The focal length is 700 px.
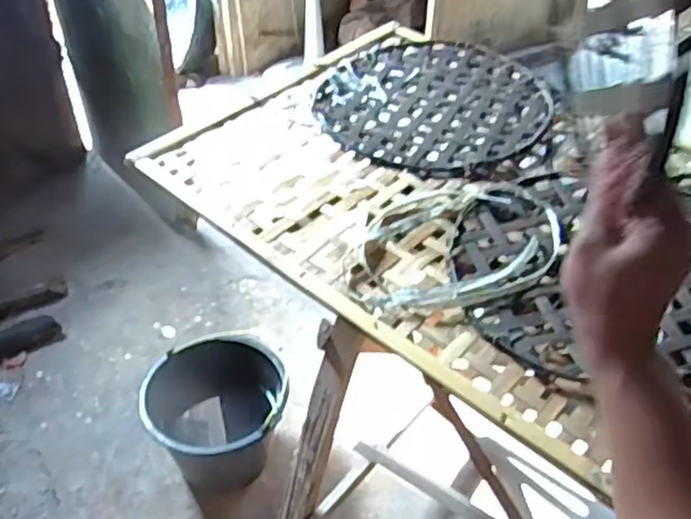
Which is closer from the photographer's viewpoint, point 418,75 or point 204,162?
point 204,162

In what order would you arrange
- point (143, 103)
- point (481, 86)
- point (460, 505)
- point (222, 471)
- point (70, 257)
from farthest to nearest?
1. point (70, 257)
2. point (143, 103)
3. point (222, 471)
4. point (460, 505)
5. point (481, 86)

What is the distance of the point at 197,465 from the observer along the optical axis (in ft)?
5.333

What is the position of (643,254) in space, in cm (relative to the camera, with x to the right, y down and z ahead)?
(17.0, -0.3, 39.8)

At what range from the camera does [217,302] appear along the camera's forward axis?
7.102ft

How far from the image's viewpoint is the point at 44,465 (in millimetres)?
1737

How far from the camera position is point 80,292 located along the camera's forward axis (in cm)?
224.1

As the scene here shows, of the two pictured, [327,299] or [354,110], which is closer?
[327,299]

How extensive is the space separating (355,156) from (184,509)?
100.5cm

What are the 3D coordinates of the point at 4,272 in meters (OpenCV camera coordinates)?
(-1.130, 0.042, 2.313)

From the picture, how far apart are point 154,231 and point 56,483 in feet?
3.231

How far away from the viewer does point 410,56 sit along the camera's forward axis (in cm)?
130.6

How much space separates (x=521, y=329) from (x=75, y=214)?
6.777 feet

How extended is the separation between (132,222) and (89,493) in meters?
1.067

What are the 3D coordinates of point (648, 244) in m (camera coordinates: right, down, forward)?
(0.173, -0.009, 0.398)

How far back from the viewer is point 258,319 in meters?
2.140

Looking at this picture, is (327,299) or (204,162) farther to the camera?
(204,162)

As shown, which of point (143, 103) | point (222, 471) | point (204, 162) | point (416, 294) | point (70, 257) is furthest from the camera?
point (70, 257)

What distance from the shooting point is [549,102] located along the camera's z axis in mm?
1159

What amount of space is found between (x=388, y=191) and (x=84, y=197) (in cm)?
182.9

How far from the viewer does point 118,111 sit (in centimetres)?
230.3

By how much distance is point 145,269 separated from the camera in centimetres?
229.3

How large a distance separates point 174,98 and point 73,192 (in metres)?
0.773
